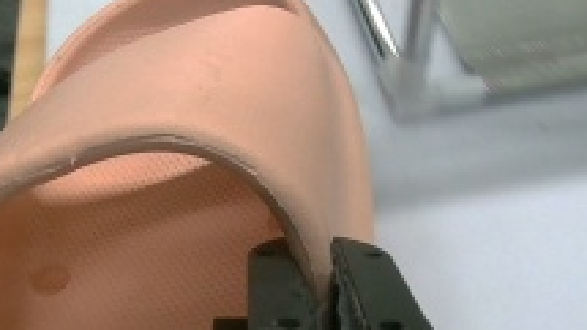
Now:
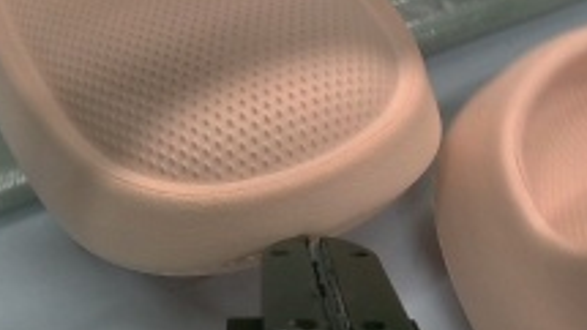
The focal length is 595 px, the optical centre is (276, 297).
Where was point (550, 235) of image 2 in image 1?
out of view
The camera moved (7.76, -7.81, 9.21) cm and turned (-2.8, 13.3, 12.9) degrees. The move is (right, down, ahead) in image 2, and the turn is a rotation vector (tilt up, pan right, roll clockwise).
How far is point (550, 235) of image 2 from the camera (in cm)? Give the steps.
In image 1: out of view, so can't triangulate
Depth by eye ≈ 10.4 cm
